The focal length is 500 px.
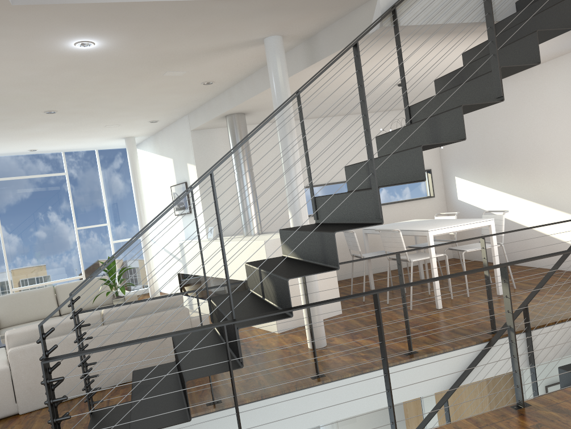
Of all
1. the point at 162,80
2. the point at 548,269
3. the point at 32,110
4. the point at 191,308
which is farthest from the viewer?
the point at 191,308

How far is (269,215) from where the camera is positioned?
655 centimetres

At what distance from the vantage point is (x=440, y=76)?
17.0 ft

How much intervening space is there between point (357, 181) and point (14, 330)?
2525 mm

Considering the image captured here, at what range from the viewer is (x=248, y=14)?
3331mm

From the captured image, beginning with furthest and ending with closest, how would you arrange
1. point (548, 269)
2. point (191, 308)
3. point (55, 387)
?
point (191, 308) → point (548, 269) → point (55, 387)

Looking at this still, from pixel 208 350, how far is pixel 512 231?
244cm

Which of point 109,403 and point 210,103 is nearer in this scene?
point 109,403

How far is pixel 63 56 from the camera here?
3.60 metres

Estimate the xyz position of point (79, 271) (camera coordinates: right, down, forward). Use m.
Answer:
(-3.20, 0.89, 7.81)

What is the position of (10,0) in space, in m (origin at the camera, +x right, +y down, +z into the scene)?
(-1.45, -1.13, 2.70)

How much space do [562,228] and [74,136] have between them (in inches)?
235

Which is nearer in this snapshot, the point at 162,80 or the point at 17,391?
the point at 17,391

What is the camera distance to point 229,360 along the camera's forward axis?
80.0 inches

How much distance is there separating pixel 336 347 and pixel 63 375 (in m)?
1.98

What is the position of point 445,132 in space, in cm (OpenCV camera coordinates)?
(81, -41, 257)

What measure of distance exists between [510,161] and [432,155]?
56.0 inches

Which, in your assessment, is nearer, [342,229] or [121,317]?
[342,229]

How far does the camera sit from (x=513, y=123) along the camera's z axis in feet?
19.1

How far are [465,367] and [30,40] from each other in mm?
3596

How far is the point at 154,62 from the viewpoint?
13.3 ft

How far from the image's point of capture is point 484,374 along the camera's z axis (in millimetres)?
3509

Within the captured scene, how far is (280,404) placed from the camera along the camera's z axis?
10.2ft
